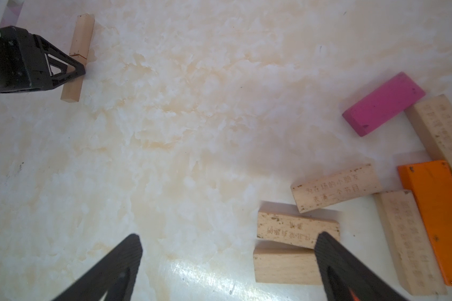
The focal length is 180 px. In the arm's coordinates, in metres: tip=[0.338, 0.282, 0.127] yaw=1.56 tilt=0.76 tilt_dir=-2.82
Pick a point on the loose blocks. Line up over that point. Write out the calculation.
Loose blocks: at (334, 187)
Spot straight below the gripper: (255, 215)
Gap right in the picture ≈ 0.078 m
Gap up in the picture ≈ 0.029 m
Picture right, in the arm's axes = (cos(yaw), sin(yaw)) = (cos(1.56), sin(1.56)) = (0.011, 1.000)
Picture up, in the arm's axes = (-sin(yaw), cos(yaw)) = (-1.000, 0.011)
Move = gap right · picture right + gap up · picture up = 0.078 · (0.011, 1.000) + 0.029 · (-1.000, 0.011) = (-0.028, 0.078) m
New position = tip + move = (0.338, 0.282) + (-0.028, 0.078) = (0.310, 0.360) m
Length of the move = √((-0.028)² + 0.078²) = 0.083 m
Lined up to begin with (within 0.02 m)? 0.083 ≥ 0.02, so no
